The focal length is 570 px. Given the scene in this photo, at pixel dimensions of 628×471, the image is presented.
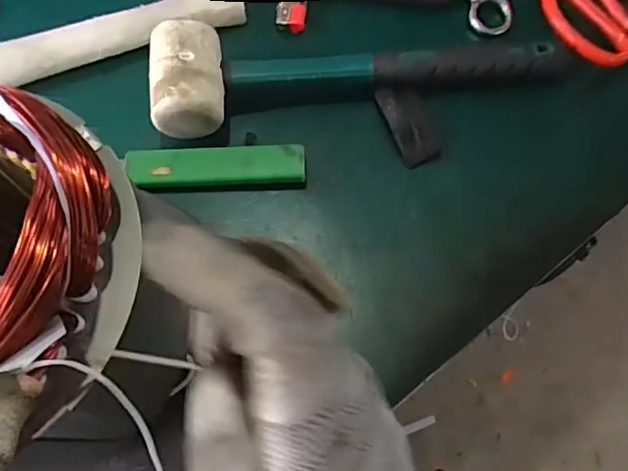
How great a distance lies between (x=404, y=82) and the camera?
38.7 centimetres

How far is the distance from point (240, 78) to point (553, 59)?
213mm

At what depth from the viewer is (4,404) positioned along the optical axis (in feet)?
0.525

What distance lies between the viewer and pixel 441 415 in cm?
104.1

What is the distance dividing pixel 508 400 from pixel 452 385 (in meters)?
0.099

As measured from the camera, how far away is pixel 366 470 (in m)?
0.164

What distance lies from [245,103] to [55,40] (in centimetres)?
13.6

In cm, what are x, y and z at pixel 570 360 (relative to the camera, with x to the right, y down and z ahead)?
(48.8, 23.7, 108.1)

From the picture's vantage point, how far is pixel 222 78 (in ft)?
1.227

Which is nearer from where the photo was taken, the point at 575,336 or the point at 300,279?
the point at 300,279

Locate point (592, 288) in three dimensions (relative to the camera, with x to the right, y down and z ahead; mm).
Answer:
(502, 96, 1024)

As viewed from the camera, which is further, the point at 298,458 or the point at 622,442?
the point at 622,442

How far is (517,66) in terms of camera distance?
1.272 ft

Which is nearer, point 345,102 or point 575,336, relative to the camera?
point 345,102

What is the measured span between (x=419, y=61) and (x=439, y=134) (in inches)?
2.01

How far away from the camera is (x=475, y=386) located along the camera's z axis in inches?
40.35

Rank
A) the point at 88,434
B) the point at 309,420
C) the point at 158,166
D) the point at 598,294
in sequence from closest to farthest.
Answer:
the point at 309,420 → the point at 88,434 → the point at 158,166 → the point at 598,294

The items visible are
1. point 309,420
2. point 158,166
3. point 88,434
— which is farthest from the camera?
point 158,166

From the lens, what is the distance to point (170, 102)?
0.352 meters

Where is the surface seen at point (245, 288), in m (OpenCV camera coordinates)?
(-0.017, 0.013, 0.142)

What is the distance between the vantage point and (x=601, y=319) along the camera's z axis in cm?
103.2

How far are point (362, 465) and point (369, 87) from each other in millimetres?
292

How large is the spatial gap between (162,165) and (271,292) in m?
0.252
